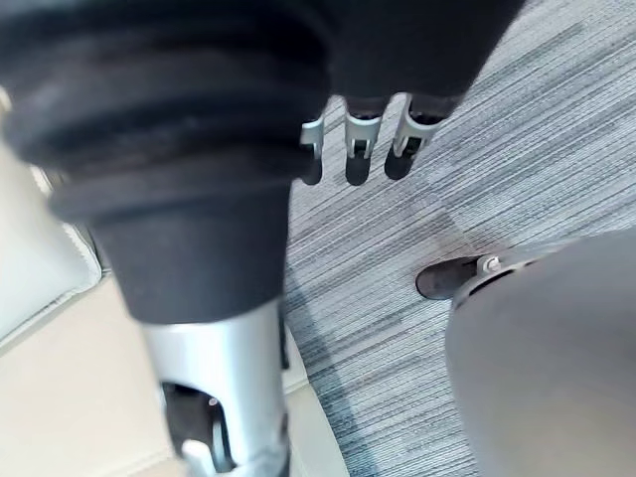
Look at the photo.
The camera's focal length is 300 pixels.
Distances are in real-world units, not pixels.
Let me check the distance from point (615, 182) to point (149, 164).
0.73 m
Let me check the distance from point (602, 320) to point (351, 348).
0.49 m
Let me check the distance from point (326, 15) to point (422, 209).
0.60 m
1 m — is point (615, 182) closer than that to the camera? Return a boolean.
true
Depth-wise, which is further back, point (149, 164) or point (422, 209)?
point (422, 209)
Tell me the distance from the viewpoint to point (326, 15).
0.04 m
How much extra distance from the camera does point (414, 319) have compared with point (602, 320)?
0.44 m
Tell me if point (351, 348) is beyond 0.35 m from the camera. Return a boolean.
true
